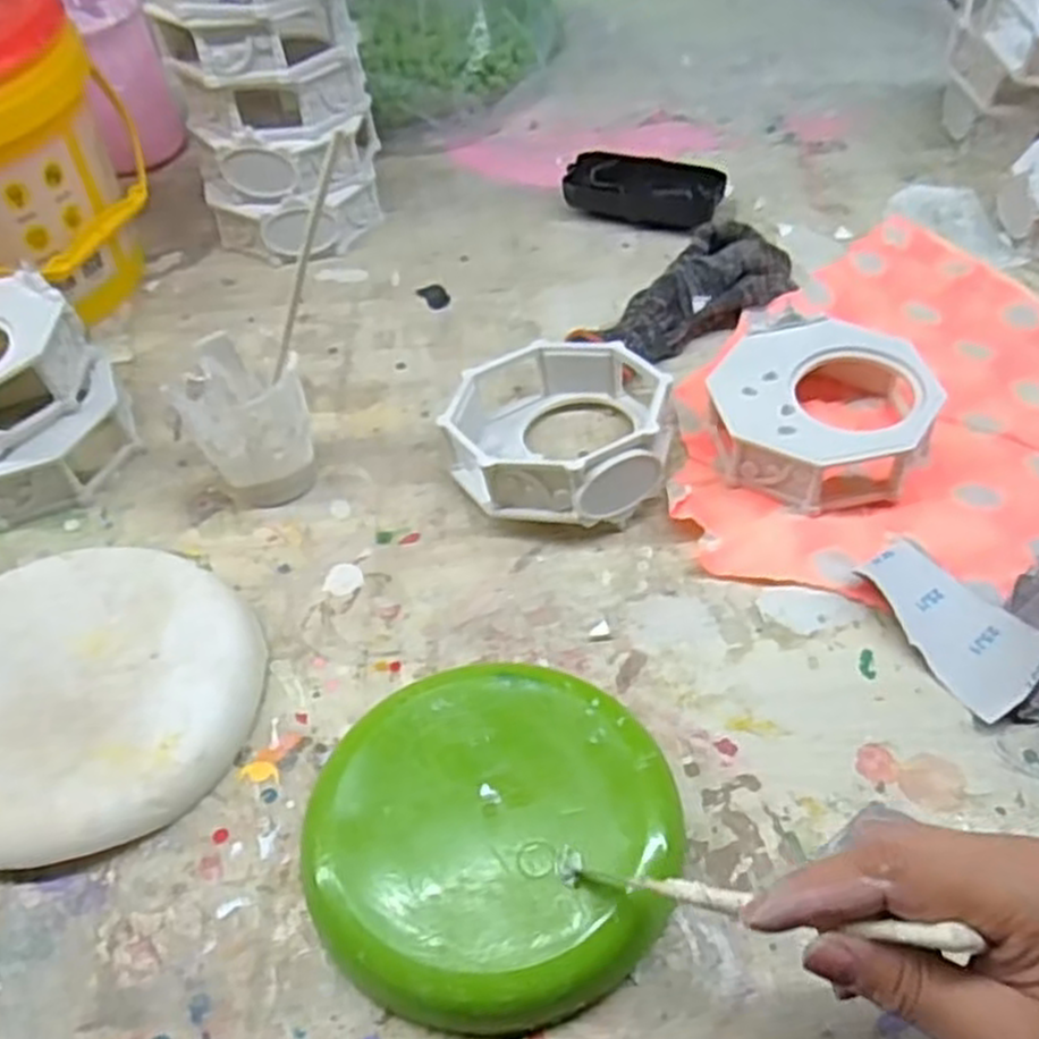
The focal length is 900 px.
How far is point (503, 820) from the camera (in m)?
0.349
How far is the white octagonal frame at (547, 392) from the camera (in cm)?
48.5
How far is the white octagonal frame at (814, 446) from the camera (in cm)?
48.8
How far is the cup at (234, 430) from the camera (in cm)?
48.0
